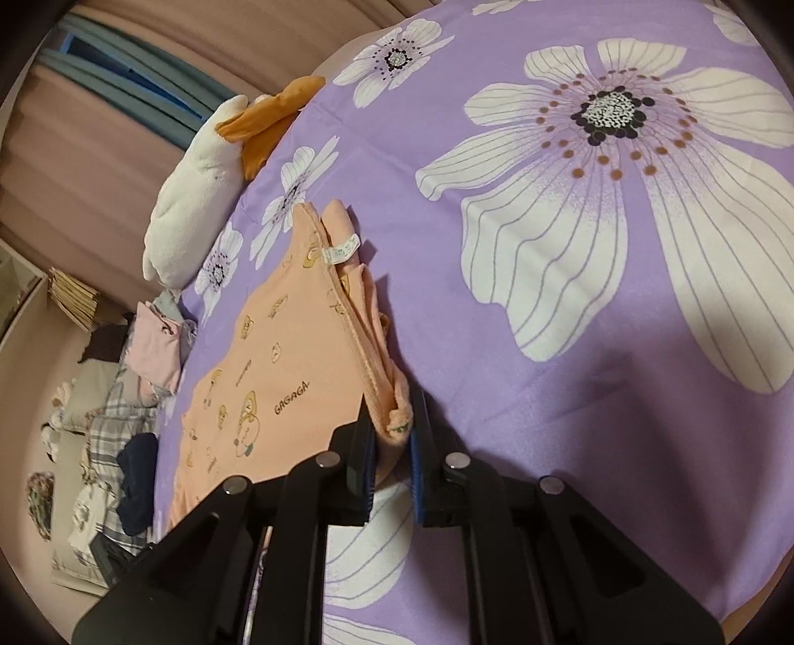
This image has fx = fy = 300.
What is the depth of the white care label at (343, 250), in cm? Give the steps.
Real span ~ 2.4 cm
Edge pixels: (325, 260), (360, 242)
Span in pixels = sqrt((360 - 325)**2 + (260 - 242)**2) = 39 px
Distance = focal length * real span / span in pixels = 300 * 2.4 / 39 = 18.5 cm
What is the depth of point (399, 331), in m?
0.14
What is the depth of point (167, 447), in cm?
49.8
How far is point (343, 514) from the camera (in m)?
0.07
